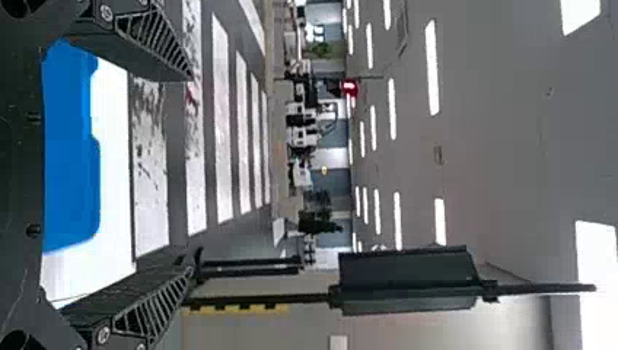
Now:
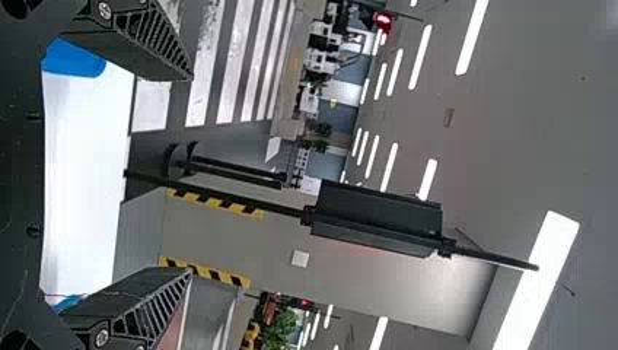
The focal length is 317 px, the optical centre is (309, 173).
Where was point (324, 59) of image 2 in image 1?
[305, 133]
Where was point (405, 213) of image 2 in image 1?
[434, 266]
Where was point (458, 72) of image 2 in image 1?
[432, 112]
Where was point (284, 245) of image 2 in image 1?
[319, 334]
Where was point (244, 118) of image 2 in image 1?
[244, 210]
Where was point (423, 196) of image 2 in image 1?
[442, 239]
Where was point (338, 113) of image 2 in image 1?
[332, 178]
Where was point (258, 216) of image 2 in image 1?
[282, 310]
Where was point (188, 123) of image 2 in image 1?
[191, 230]
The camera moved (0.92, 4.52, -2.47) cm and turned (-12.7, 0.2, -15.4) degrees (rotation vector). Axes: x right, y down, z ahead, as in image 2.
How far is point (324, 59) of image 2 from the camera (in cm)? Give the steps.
In image 1: (305, 133)
Lens distortion: small
Without the rotation = (305, 133) rotated by (12.7, -0.2, 15.4) degrees = (325, 59)
Shift in x = 325 - 324 = 1 px, too small to triangulate
Estimated depth ≈ 854.6 cm
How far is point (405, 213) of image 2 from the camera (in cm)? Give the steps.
In image 1: (434, 266)
Lens distortion: small
Without the rotation = (434, 266) rotated by (12.7, -0.2, 15.4) degrees = (408, 222)
Shift in y = 222 - 213 = 9 px, too small to triangulate
Estimated depth ≈ 173.6 cm
